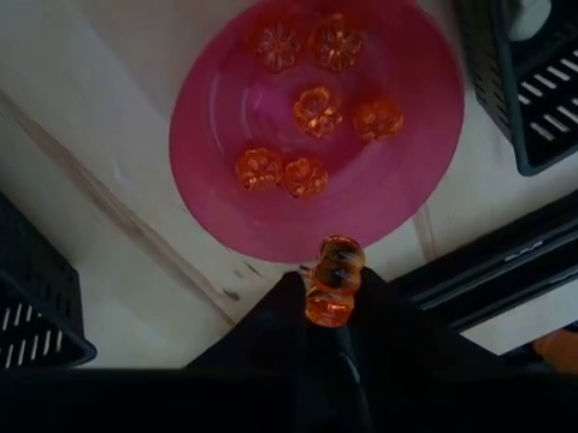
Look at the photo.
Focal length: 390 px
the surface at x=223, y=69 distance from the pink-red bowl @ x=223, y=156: 41 mm
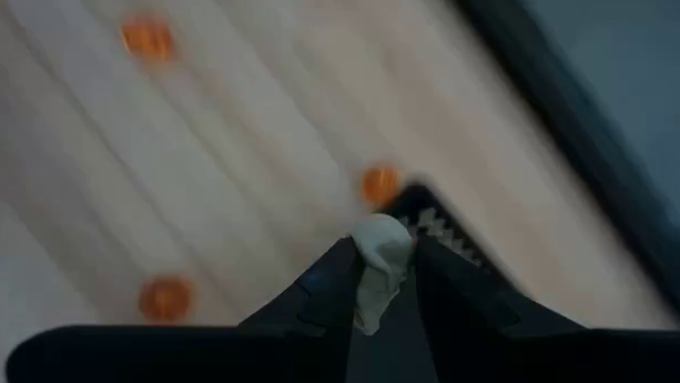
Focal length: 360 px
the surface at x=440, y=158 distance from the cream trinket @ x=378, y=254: 140 mm
